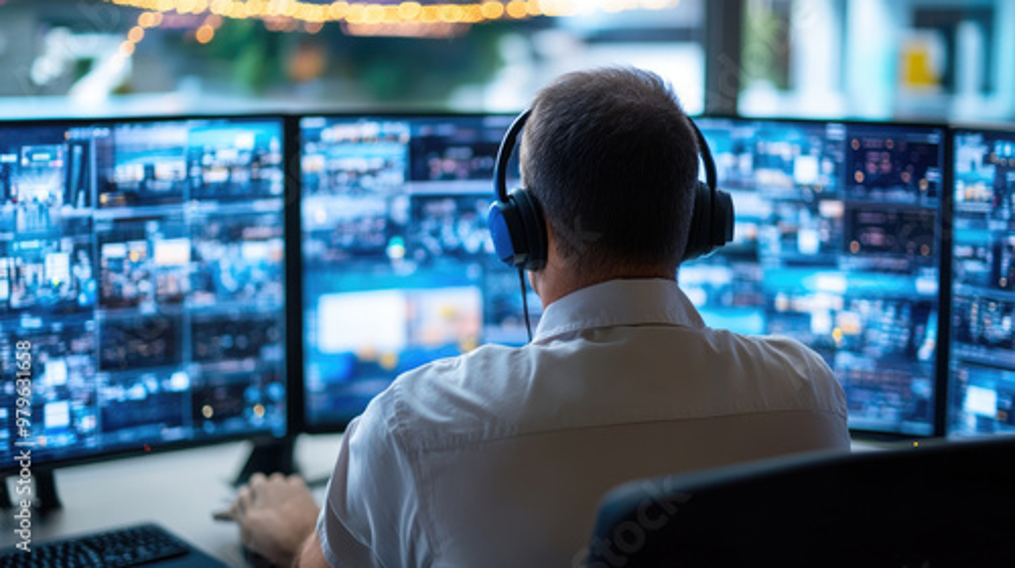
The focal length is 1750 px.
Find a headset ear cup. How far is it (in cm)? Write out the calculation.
Position in the image: (532, 228)
Edge pixels: (524, 189), (540, 268)
Apparent size = √((540 - 524)² + (268 - 189)²) = 81 px
Physical size ≈ 6.8 cm
Depth = focal length · physical size / apparent size = 1750 · 6.8 / 81 = 146.9 cm
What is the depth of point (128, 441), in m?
1.806
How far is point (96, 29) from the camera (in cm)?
227.1
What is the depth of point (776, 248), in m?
1.935
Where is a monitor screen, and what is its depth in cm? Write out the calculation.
Position in the image: (398, 254)
Edge pixels: (342, 424), (427, 116)
Apparent size = √((427 - 342)² + (424 - 116)²) = 320 px
Physical size ≈ 35.5 cm
Depth = focal length · physical size / apparent size = 1750 · 35.5 / 320 = 194.1 cm
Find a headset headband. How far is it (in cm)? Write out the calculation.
Position in the image: (508, 155)
Edge pixels: (498, 197), (522, 112)
Apparent size = √((522 - 498)² + (197 - 112)²) = 88 px
Physical size ≈ 8.0 cm
Depth = focal length · physical size / apparent size = 1750 · 8.0 / 88 = 159.1 cm
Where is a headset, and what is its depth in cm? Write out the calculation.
Position in the image: (530, 222)
Edge pixels: (488, 214), (731, 209)
Apparent size = √((731 - 488)² + (214 - 209)²) = 243 px
Physical size ≈ 21.1 cm
Depth = focal length · physical size / apparent size = 1750 · 21.1 / 243 = 152.0 cm
